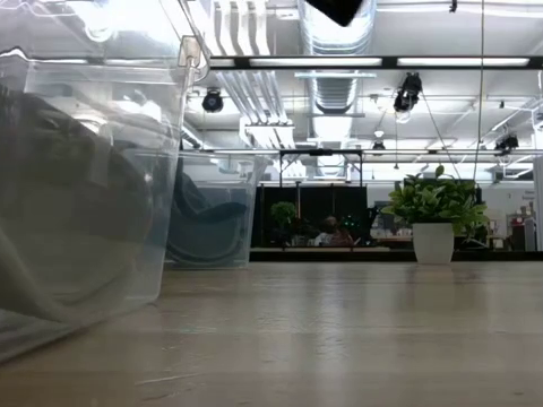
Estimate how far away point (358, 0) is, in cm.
31.7
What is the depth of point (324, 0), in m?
0.34
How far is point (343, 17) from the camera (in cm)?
33.3
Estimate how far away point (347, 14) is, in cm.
32.8
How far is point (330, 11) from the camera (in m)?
0.34
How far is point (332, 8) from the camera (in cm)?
33.8
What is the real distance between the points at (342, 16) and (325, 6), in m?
0.02
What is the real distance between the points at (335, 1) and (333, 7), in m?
0.008
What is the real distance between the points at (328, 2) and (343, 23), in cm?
2.2
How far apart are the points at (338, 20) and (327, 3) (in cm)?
1.8
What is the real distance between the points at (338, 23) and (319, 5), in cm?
2.3
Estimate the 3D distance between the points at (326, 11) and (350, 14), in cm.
2.4
